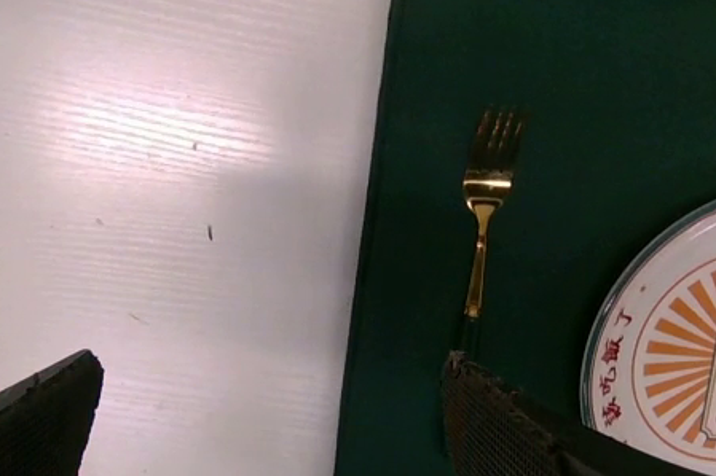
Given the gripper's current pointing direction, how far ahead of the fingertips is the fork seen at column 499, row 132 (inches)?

7.1

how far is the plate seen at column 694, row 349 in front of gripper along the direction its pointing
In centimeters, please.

11.1

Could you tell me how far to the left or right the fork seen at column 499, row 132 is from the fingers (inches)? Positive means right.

4.3

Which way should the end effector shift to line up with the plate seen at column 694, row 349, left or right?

right

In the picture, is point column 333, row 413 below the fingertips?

yes

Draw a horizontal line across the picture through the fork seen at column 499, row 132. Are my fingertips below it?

yes

